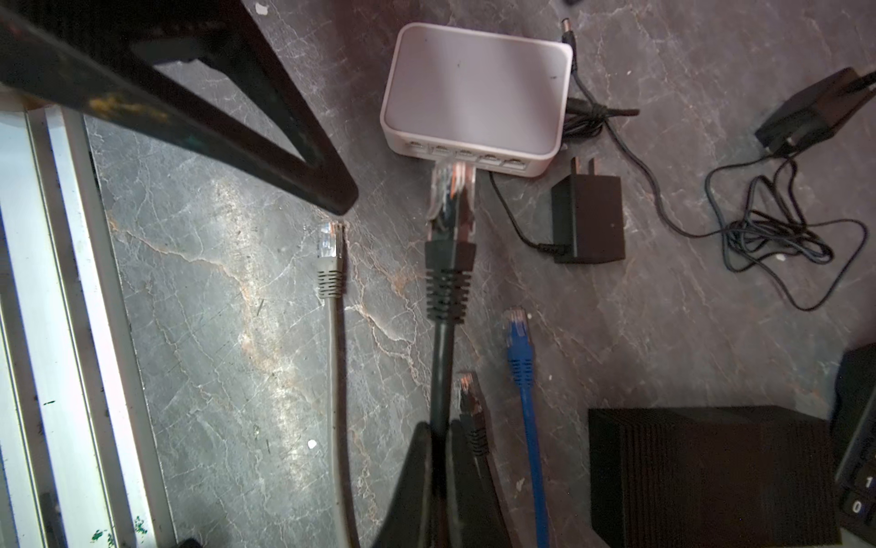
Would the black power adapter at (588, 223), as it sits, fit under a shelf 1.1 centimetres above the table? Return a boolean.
false
